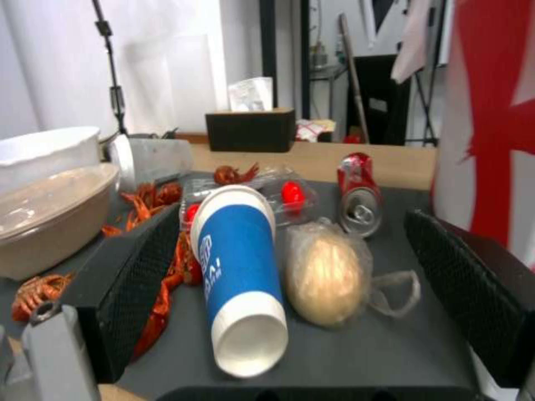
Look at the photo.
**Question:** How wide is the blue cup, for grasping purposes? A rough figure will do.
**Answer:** 6 cm

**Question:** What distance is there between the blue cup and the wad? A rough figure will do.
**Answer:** 8 cm

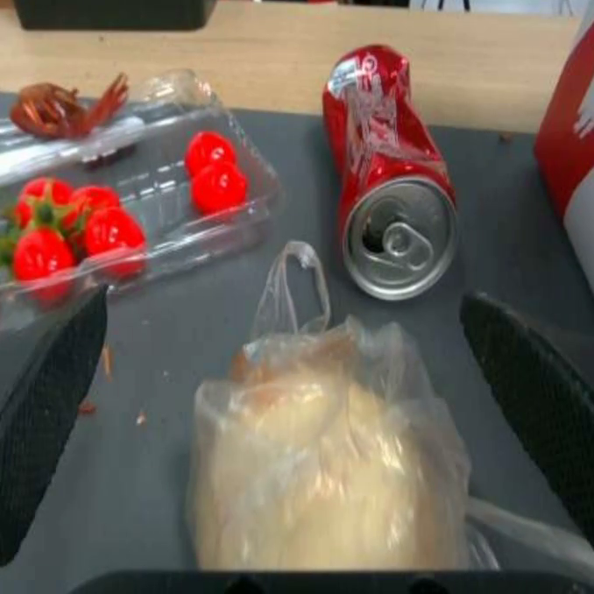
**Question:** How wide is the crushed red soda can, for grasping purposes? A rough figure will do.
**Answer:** 5 cm

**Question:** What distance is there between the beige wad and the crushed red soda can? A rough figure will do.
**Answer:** 12 cm

